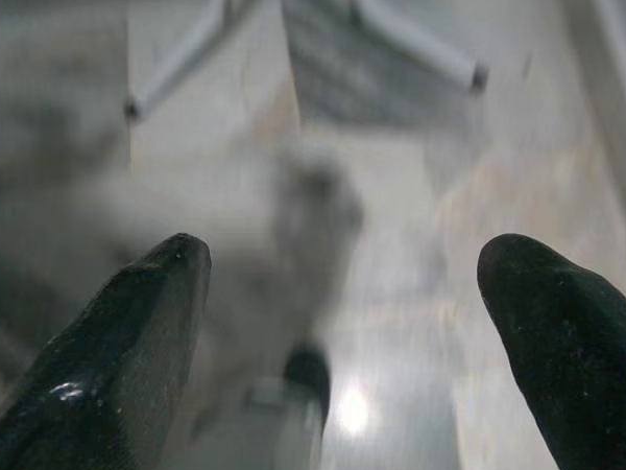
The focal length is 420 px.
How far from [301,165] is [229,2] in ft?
1.15

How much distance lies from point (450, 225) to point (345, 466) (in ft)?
1.27

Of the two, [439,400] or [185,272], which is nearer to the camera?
[185,272]

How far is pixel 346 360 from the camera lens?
0.63 m

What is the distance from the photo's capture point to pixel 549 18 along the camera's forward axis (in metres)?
0.80

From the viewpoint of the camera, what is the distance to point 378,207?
26.78 inches

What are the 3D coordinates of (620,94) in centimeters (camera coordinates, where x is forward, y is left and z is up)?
(67.9, -49.5, 22.6)

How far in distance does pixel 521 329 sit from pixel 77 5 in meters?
1.04

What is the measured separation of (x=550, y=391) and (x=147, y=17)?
3.078 feet

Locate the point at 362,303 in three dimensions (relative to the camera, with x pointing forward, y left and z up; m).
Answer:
(0.648, -0.075, -0.104)

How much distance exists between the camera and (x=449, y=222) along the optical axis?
67.0cm

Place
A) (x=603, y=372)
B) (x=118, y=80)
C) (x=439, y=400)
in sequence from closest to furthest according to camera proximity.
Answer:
(x=603, y=372) → (x=439, y=400) → (x=118, y=80)

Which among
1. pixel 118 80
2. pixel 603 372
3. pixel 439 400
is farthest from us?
pixel 118 80

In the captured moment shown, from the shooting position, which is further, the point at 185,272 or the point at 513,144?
the point at 513,144

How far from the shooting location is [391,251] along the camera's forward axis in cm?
66.3

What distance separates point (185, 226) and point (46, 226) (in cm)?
33.2

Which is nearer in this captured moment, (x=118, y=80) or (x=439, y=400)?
(x=439, y=400)

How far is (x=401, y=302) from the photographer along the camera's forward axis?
0.65m

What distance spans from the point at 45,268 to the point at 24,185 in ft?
0.56

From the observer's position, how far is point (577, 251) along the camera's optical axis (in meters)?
0.66

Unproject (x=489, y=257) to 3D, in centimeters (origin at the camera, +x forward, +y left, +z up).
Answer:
(9.8, -4.1, -0.5)

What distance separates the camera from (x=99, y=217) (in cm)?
80.0

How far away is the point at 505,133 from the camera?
706 mm
